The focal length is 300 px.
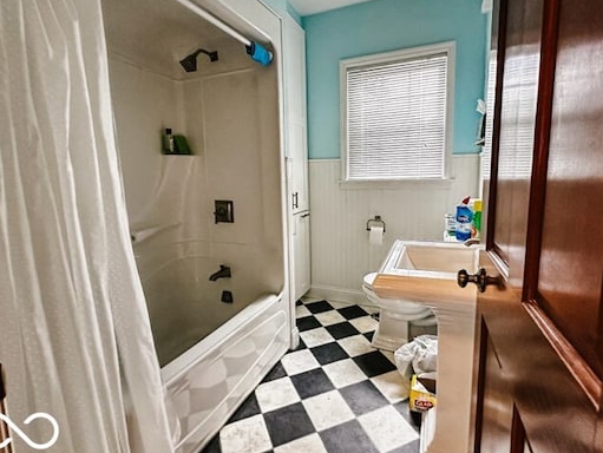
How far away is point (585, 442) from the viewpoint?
0.98 feet

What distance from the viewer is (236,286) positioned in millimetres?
1955

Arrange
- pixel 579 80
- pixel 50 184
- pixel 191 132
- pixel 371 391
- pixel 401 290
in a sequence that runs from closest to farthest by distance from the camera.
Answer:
pixel 579 80 → pixel 50 184 → pixel 401 290 → pixel 371 391 → pixel 191 132

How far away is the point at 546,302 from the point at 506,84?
1.52ft

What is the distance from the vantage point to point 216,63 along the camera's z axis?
1.75m

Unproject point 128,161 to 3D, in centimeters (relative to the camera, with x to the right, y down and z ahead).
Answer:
(-99, -38, 175)

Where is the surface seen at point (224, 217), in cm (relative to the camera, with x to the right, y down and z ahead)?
(-48, -6, 191)

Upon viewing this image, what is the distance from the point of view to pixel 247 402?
1553 millimetres

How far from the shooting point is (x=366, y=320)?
2.33 metres

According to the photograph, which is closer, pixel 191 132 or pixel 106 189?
pixel 106 189

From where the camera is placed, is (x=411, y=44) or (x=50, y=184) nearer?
(x=50, y=184)

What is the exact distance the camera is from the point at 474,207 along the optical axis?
1.50 metres

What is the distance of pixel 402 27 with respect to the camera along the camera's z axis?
2.08 meters

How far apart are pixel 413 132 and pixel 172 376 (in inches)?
82.6

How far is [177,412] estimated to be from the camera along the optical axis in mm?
1144

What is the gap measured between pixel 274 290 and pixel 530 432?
1462 millimetres

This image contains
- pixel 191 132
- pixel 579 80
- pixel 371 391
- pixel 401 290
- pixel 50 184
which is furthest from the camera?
pixel 191 132

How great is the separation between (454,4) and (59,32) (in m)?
2.25

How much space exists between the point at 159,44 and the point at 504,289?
1975mm

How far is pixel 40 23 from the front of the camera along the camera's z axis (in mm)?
666

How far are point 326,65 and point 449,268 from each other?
1.81 metres

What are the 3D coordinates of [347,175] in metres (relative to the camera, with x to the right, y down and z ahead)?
(0.38, -0.43, 2.44)

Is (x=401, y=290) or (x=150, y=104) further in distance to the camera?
(x=150, y=104)
